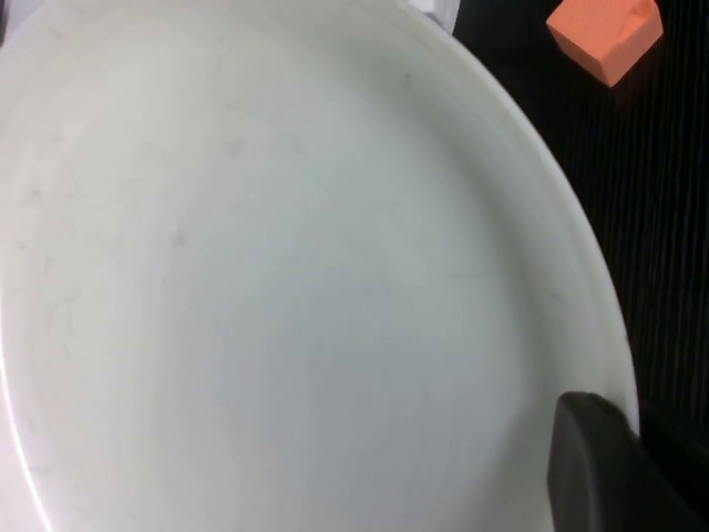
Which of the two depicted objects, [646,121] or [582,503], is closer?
[582,503]

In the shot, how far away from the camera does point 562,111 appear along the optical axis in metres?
0.36

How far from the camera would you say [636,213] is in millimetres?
333

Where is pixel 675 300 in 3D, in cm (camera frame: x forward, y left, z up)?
(31.9, -15.3, -1.2)

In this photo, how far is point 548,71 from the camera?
36.7 centimetres

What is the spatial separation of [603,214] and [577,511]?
0.887ft

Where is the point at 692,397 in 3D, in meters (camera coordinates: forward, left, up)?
(0.308, -0.156, -0.056)

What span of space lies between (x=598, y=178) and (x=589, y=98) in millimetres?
44

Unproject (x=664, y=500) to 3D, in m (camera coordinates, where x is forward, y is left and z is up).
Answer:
(0.078, -0.036, -0.026)

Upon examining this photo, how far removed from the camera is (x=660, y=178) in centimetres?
32.9

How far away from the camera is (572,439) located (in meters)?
0.10

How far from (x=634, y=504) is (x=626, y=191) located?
288 millimetres

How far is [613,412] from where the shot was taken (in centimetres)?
10.2

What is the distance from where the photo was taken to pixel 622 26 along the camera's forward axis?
32.7 centimetres

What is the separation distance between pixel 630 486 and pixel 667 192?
0.28 meters

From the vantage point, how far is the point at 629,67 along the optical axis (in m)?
0.35

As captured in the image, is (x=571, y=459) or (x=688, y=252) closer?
(x=571, y=459)

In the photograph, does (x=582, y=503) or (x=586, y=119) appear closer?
(x=582, y=503)

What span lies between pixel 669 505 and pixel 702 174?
0.941ft

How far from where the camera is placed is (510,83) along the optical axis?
0.38 meters

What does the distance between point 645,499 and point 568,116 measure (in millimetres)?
312
